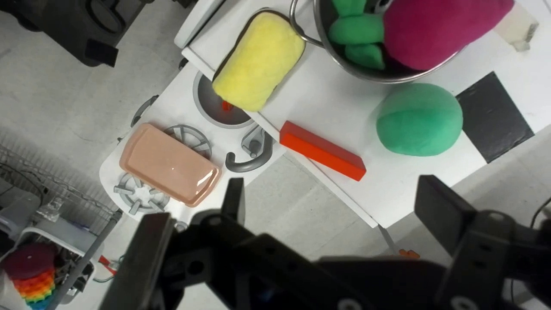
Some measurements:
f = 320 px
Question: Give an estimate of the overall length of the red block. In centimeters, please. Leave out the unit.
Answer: 9.4

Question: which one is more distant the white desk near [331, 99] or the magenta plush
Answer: white desk

